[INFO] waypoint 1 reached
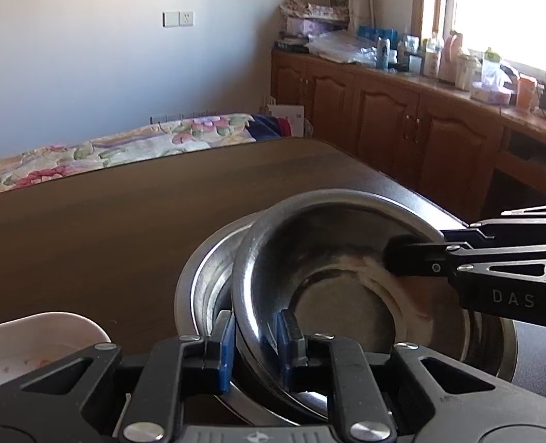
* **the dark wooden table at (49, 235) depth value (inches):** 12.0
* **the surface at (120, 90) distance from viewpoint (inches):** 74.1
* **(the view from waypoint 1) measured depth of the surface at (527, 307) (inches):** 4.8
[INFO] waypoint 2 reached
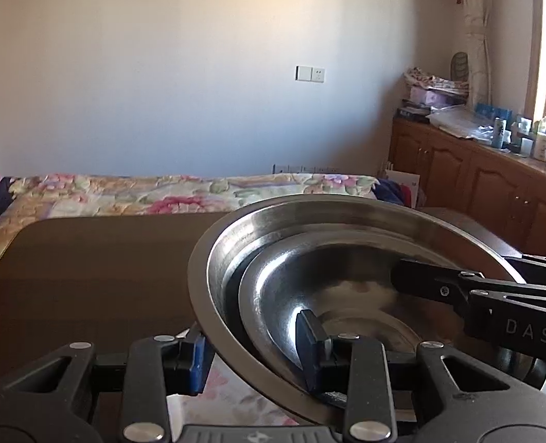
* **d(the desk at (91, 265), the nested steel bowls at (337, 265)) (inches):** 10.9
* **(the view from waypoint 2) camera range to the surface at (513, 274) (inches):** 7.0
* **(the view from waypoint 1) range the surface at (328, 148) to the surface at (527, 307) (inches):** 16.4
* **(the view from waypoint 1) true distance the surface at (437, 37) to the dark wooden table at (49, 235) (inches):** 70.4
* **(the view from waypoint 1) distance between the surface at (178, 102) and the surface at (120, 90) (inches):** 13.5
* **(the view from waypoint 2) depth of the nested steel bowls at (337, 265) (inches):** 8.2
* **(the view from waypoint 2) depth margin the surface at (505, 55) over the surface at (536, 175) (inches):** 18.5
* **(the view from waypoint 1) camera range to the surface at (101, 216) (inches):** 13.2
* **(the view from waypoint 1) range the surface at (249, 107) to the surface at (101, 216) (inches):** 82.3
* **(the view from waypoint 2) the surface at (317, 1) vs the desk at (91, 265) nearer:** desk at (91, 265)
